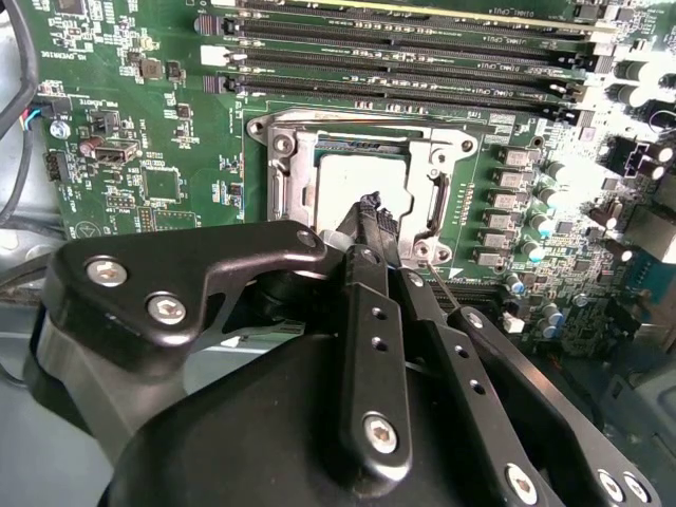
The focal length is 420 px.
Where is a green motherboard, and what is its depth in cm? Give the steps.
Pixel: (161, 90)
Opposite edges: (50, 177), (660, 177)
Span in pixels = 660 - 50 = 610 px
True span: about 27.4 cm
Distance from the camera = focal length * true span / span in pixels = 420 * 27.4 / 610 = 18.9 cm
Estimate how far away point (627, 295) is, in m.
0.224
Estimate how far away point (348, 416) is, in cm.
6.4
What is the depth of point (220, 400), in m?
0.065
